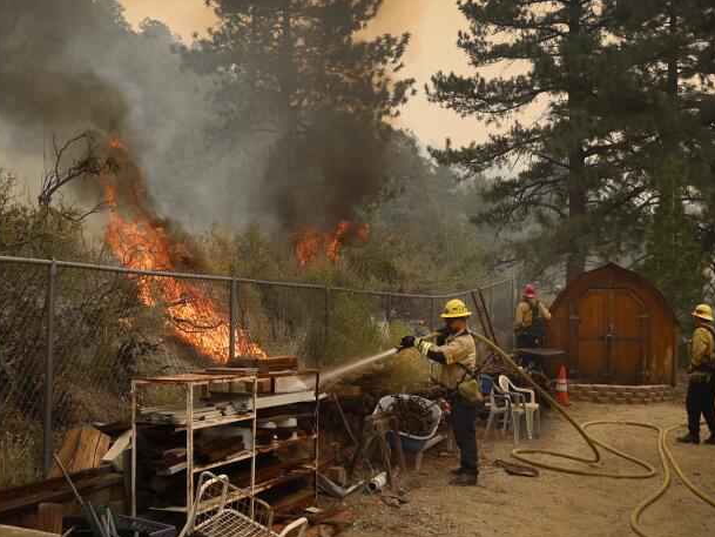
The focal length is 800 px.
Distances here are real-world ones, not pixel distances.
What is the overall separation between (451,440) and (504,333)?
12.1 m

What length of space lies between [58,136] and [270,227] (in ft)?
23.6

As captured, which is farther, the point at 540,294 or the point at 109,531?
the point at 540,294

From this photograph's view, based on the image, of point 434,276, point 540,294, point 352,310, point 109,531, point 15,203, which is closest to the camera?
point 109,531

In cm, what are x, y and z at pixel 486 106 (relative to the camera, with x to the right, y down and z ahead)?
(432, -556, 2864)

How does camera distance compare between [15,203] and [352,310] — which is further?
[352,310]

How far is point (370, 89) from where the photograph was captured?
31.9 metres

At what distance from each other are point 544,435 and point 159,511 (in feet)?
30.4

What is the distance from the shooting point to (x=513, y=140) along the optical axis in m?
27.8

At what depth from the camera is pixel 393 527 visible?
819 cm

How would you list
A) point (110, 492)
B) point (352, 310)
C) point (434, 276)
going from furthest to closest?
point (434, 276)
point (352, 310)
point (110, 492)

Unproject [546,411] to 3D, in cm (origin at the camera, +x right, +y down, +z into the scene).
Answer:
(360, 279, 1632)

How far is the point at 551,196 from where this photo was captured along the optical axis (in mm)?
31721

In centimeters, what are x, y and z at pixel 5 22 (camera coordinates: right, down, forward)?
(-811, -569, 1769)

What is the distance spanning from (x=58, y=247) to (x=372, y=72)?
2459 centimetres

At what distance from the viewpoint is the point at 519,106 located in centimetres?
2855

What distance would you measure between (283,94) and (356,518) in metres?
25.9

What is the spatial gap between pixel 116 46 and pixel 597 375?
2306 centimetres

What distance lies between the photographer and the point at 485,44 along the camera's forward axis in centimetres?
2962

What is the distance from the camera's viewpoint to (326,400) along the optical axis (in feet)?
31.6

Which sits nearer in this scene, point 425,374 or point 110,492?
point 110,492

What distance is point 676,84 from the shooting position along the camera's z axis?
82.2 feet

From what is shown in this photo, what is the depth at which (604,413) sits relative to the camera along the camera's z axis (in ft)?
56.0
